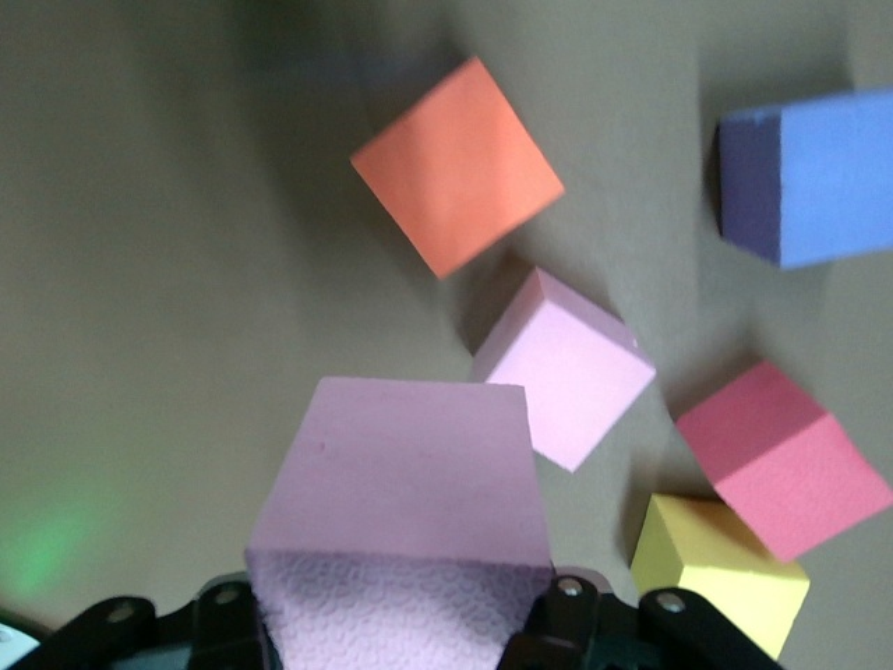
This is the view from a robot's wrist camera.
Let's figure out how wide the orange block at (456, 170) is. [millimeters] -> 61 millimeters
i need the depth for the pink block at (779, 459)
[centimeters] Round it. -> 25 centimeters
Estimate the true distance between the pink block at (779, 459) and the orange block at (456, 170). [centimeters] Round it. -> 19 centimeters
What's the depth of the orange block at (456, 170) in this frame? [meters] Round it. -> 0.21 meters
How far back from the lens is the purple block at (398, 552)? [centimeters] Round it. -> 11 centimeters
